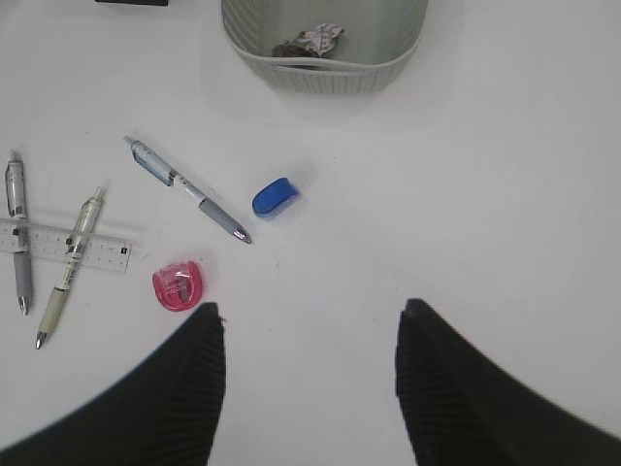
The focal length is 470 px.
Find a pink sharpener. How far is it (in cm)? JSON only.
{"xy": [178, 283], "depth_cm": 40.5}
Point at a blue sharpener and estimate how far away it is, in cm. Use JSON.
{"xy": [278, 194], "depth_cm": 39.0}
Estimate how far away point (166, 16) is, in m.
0.45
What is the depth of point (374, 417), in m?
0.40
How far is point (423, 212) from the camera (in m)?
0.41
